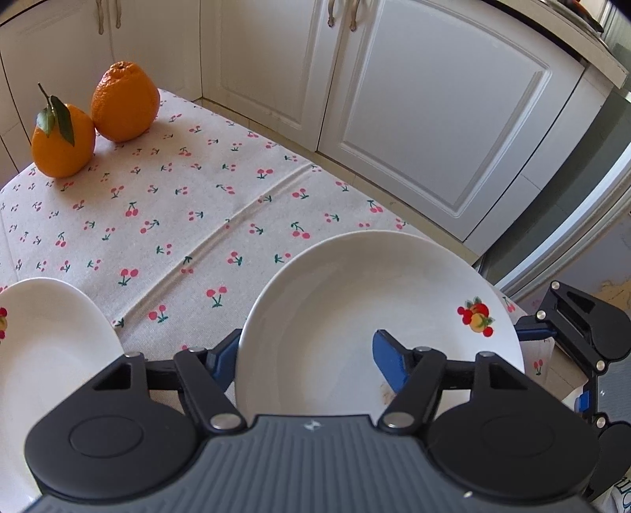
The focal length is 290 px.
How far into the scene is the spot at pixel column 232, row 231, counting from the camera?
22.1 centimeters

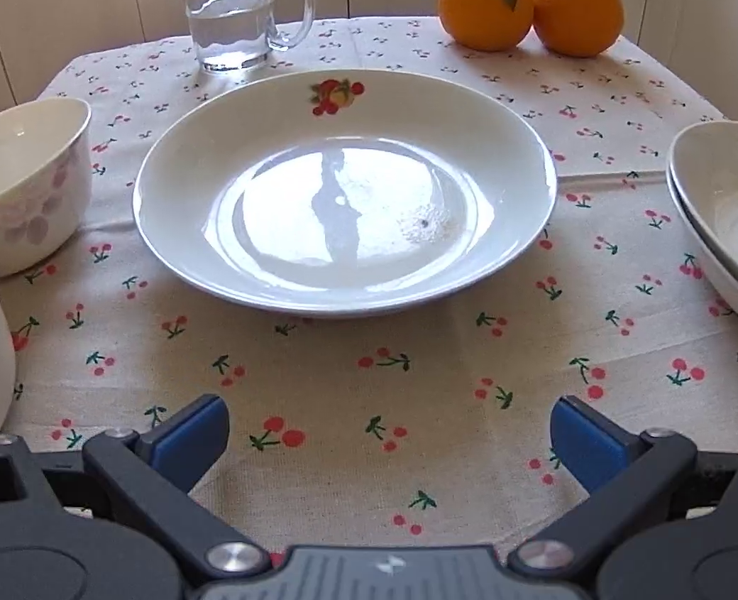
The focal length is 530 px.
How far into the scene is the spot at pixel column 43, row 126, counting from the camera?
23.8 centimeters

